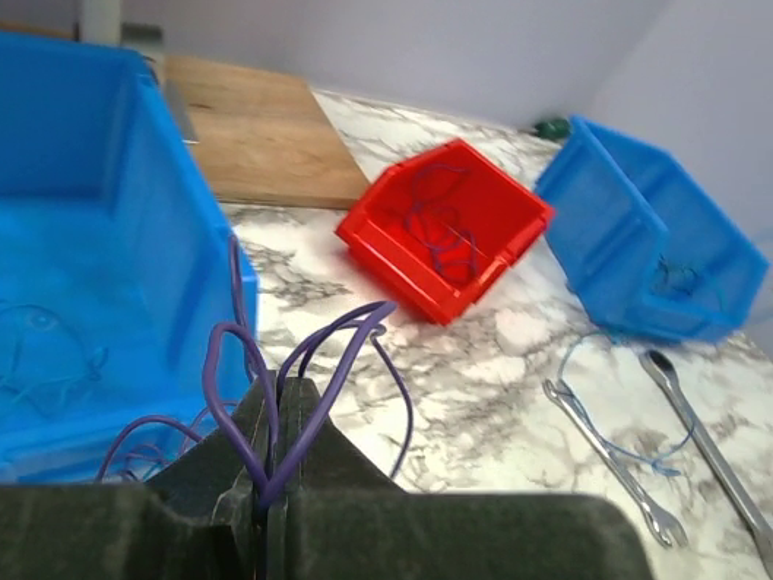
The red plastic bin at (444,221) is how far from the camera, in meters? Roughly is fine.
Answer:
0.58 meters
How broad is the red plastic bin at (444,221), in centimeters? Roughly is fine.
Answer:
12 centimeters
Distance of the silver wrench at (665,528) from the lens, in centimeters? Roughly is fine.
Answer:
42 centimeters
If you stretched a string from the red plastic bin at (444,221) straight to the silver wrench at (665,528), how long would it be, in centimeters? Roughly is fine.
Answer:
33 centimeters
